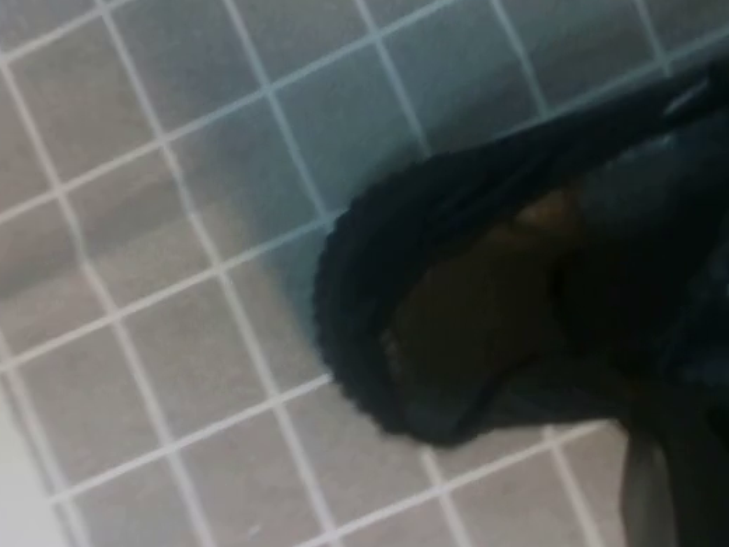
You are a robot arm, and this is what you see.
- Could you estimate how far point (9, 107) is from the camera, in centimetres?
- About 28.9 cm
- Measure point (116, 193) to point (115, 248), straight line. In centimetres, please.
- About 1.8 cm
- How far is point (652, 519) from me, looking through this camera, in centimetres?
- About 10.6 cm
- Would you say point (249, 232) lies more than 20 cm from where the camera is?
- Yes
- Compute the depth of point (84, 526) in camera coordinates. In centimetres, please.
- About 28.4 cm
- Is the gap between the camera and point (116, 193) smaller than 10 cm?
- No
